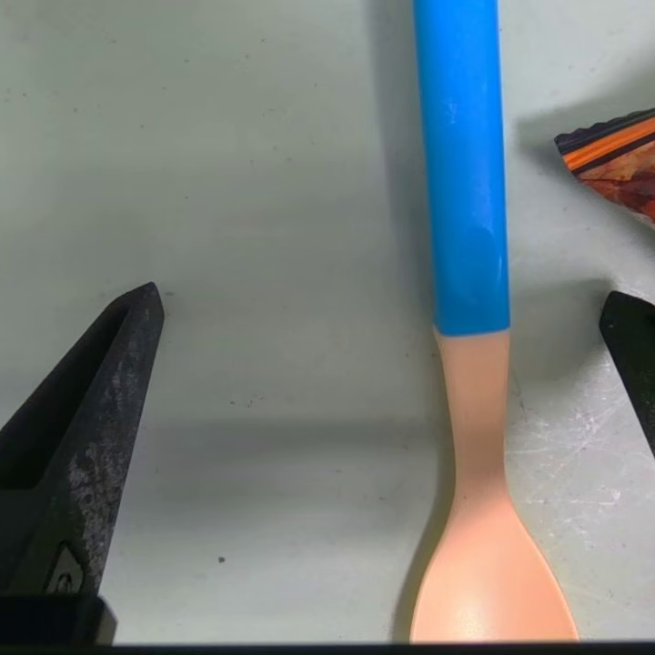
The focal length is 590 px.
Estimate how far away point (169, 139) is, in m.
0.118
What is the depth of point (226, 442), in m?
0.132
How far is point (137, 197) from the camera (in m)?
0.120
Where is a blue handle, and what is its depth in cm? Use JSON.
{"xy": [458, 53], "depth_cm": 9.8}
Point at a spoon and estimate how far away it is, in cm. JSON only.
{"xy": [491, 599], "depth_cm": 13.8}
